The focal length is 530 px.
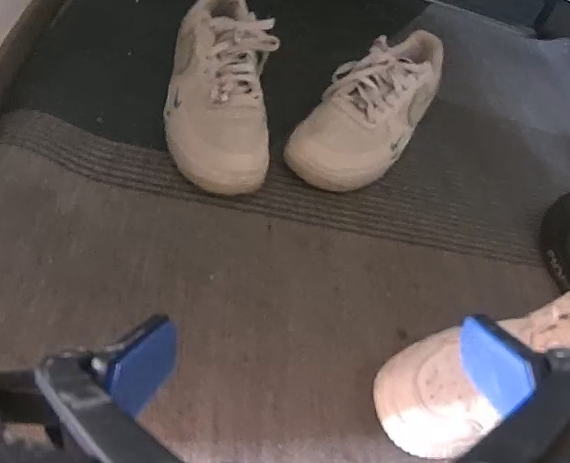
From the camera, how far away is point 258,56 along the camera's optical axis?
1.826 ft

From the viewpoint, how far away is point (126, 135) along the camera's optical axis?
0.531 metres

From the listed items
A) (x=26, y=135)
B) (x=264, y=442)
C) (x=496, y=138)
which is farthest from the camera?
(x=496, y=138)

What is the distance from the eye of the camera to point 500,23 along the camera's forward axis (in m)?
1.054

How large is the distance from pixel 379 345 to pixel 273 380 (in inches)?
4.05

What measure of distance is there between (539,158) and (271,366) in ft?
1.786

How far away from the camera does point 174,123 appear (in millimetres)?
520

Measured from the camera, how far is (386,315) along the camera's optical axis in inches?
18.56

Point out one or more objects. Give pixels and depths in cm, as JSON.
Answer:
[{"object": "grey striped floor mat", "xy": [258, 270], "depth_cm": 46.7}]

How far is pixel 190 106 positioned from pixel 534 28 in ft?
3.215

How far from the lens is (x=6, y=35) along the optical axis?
19.74 inches

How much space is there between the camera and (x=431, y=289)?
1.661ft

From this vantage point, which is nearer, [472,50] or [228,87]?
[228,87]

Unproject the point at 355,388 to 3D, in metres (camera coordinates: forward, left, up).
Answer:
(0.416, -0.055, -0.129)

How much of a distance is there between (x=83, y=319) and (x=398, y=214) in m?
0.341

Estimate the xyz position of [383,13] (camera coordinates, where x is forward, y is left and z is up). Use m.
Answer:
(0.898, -0.176, 0.398)

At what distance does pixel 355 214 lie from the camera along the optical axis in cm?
54.4

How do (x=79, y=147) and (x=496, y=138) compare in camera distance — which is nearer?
(x=79, y=147)
